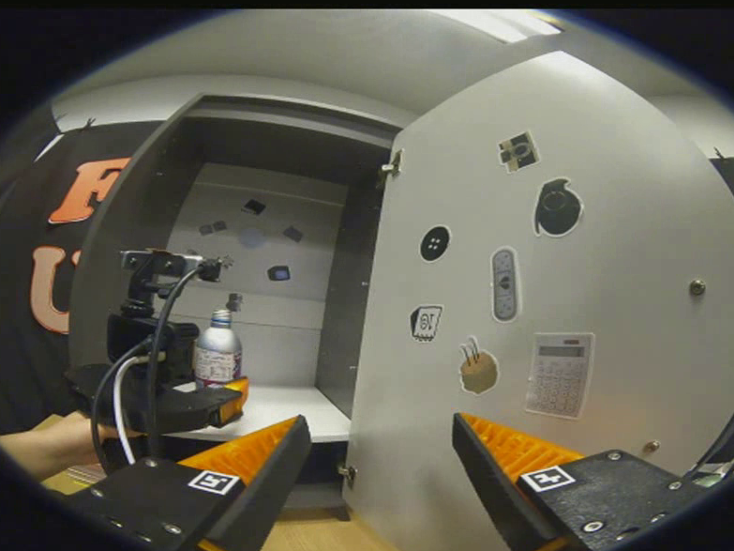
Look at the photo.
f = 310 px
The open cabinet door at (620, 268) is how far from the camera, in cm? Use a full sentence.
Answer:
Along the camera's viewing axis, the open cabinet door at (620, 268) is 11.8 centimeters out.
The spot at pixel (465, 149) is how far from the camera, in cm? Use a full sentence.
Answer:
Along the camera's viewing axis, the spot at pixel (465, 149) is 27.4 centimeters out.
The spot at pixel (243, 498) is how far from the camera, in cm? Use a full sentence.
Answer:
Along the camera's viewing axis, the spot at pixel (243, 498) is 6.0 centimeters out.
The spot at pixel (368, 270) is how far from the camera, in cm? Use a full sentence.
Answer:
Along the camera's viewing axis, the spot at pixel (368, 270) is 47.9 centimeters out.
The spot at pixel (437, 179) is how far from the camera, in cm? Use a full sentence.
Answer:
Along the camera's viewing axis, the spot at pixel (437, 179) is 31.3 centimeters out.
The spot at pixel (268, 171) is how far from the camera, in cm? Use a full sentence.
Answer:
Along the camera's viewing axis, the spot at pixel (268, 171) is 69.7 centimeters out.
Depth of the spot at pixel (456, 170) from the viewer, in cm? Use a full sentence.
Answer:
The spot at pixel (456, 170) lies at roughly 28.2 centimeters from the camera.
